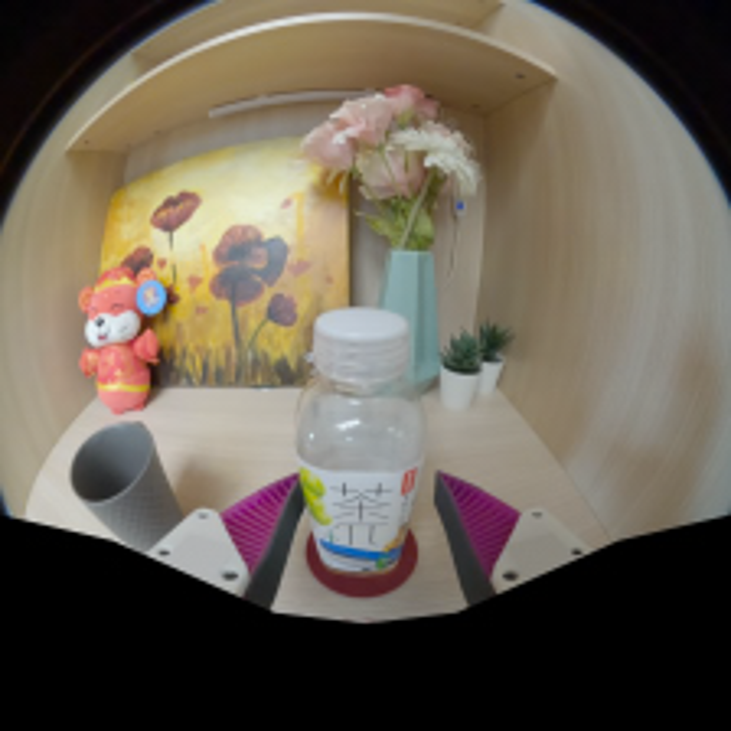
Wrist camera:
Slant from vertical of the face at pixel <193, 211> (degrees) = 13
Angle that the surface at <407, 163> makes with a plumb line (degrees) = 30
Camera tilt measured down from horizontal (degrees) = 25
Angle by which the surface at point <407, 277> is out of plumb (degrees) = 6
